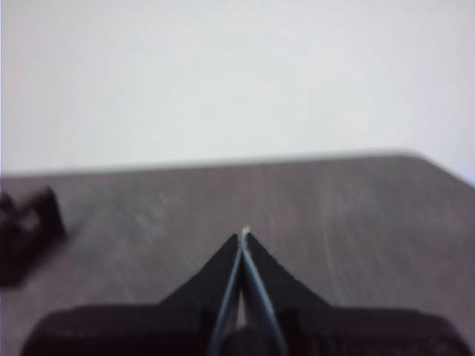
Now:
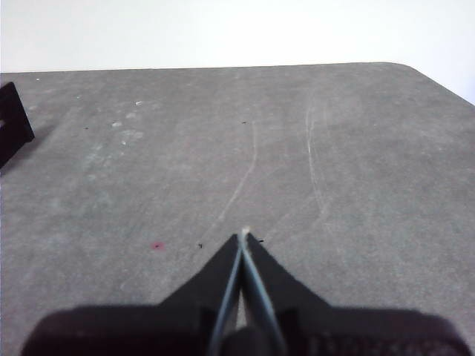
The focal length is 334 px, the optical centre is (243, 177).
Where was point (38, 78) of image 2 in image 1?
[74, 181]
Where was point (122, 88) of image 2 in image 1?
[149, 186]
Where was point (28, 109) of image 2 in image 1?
[63, 207]
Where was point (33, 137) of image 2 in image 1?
[64, 233]
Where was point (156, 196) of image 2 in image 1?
hidden
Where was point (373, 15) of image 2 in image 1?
[376, 111]
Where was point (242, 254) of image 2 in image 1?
on the gripper
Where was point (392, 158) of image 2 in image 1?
[408, 245]
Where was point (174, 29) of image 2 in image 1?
[197, 132]
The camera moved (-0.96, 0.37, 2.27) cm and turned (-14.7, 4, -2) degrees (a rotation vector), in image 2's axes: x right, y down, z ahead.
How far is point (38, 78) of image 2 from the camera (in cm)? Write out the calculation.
In image 1: (74, 181)
Lens distortion: small
Corrected for the turn = (74, 181) rotated by (14.7, -4, 2) degrees = (39, 85)
Parallax in y = 85 - 78 = 7 px, too small to triangulate
Depth ≈ 66.5 cm
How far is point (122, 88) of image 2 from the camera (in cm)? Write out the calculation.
In image 1: (149, 186)
Lens distortion: small
Corrected for the turn = (149, 186) rotated by (14.7, -4, 2) degrees = (121, 94)
Parallax in y = 94 - 88 = 6 px, too small to triangulate
Depth ≈ 61.5 cm
